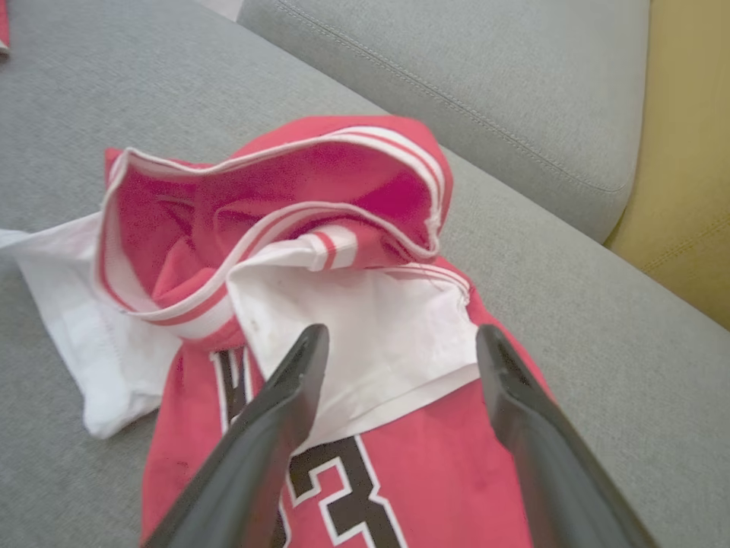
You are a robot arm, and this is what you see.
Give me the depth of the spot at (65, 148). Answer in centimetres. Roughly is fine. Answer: 25 cm
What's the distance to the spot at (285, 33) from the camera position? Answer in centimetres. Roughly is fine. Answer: 44 cm
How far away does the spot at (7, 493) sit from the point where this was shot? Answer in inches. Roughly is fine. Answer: 6 in
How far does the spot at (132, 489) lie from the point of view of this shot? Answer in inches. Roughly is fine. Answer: 7 in
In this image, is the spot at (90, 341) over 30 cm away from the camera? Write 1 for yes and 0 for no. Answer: 0
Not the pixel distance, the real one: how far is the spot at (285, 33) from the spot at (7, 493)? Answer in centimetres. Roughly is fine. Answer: 46 cm
